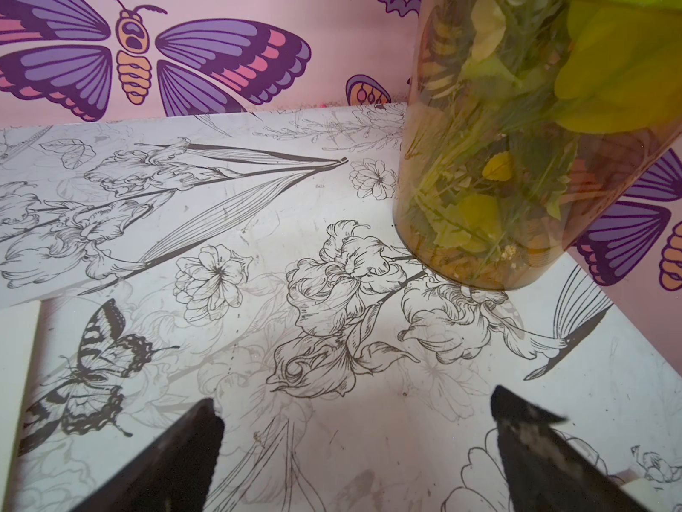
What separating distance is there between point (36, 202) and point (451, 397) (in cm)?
36.6

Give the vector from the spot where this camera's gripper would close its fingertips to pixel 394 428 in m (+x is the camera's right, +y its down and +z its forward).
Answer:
(0.025, 0.042, 0.068)

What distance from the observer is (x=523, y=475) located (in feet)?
0.262

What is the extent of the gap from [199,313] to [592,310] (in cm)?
29.2

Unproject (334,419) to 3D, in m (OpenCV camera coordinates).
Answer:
(-0.003, 0.087, 0.166)

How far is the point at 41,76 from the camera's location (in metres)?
0.333

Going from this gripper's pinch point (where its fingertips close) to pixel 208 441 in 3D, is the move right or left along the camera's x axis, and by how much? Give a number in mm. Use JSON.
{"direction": "left", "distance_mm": 46}

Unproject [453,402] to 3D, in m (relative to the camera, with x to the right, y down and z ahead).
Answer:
(0.069, 0.083, 0.172)

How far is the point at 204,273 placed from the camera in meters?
0.221

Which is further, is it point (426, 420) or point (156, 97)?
point (156, 97)

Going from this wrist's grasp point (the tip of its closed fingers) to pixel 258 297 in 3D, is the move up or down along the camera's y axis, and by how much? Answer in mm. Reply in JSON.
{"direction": "up", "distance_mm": 22}

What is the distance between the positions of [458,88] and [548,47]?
0.047 m

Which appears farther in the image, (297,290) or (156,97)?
(156,97)

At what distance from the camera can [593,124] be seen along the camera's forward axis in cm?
13.0

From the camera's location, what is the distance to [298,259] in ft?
0.765

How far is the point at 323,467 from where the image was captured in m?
0.152

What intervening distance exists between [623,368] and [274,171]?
325 millimetres

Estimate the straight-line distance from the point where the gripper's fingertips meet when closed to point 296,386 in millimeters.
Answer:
89

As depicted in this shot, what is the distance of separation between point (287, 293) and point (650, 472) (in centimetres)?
23.6

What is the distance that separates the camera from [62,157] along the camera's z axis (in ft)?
1.000

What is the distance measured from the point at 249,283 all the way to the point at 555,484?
0.195 meters

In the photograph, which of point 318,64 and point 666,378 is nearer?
point 666,378

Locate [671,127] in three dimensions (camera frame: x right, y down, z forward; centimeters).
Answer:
(15.8, -5.7, 12.7)

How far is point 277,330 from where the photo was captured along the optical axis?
0.197 m

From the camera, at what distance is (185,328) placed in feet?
0.639

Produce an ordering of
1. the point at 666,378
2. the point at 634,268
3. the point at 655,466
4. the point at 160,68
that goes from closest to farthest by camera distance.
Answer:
the point at 655,466 → the point at 666,378 → the point at 634,268 → the point at 160,68

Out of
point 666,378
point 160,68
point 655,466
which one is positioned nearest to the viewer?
point 655,466
